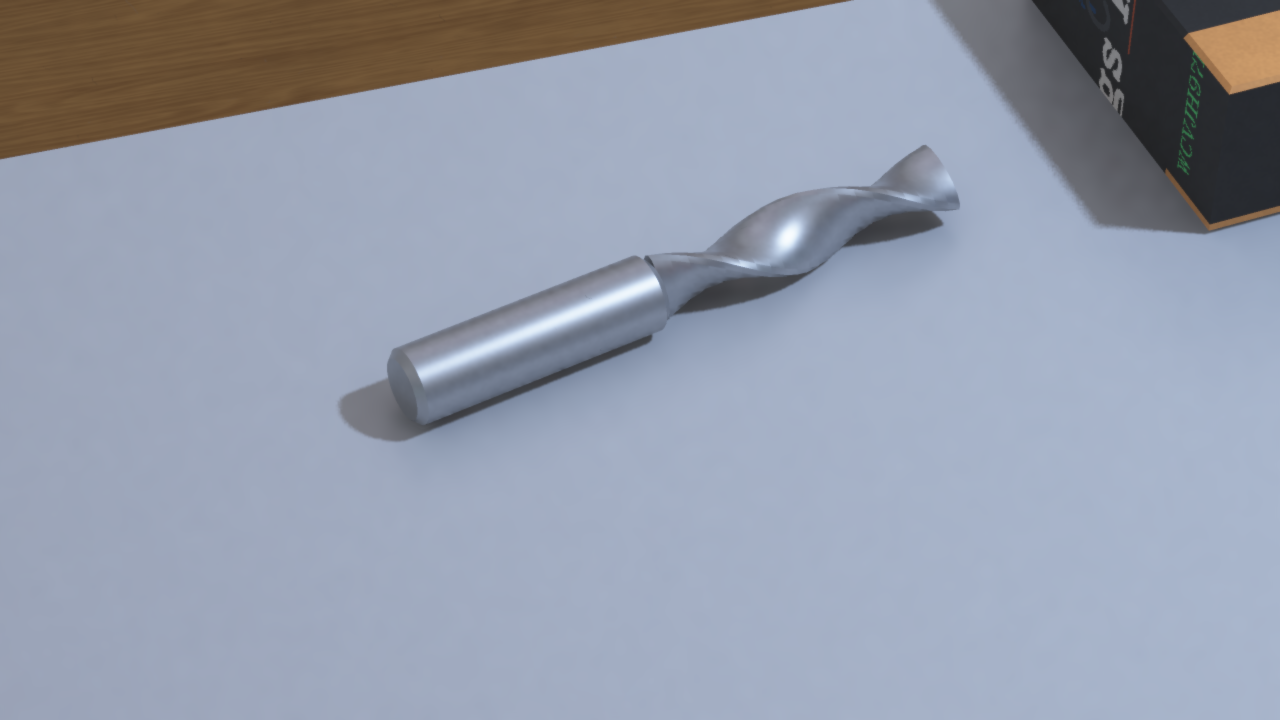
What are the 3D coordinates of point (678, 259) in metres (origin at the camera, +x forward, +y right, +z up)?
(0.549, 0.006, 0.016)

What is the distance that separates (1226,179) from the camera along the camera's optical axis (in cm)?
56.5

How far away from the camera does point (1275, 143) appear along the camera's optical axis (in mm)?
564

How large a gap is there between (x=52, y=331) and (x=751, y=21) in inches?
5.48

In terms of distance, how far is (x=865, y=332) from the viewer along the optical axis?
0.555m

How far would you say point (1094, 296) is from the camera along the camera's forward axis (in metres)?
0.561

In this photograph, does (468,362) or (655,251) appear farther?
(655,251)

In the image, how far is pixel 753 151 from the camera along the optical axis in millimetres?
588

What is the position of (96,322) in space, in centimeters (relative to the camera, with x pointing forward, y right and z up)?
(55.7, -8.7, 0.6)

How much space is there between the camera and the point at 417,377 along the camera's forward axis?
53.1cm

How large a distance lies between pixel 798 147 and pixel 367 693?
0.139 m

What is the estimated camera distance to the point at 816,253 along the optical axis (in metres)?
0.562

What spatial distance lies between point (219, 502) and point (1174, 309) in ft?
0.512

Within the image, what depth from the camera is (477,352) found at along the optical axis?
53.5 cm

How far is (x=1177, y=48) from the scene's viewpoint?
566 millimetres

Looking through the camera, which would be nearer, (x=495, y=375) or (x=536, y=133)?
(x=495, y=375)

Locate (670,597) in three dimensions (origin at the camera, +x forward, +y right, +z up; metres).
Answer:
(0.513, 0.005, -0.035)

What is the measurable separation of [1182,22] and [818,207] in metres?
0.067

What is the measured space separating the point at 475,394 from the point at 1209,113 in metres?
0.128

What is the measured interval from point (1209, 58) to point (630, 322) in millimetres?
103
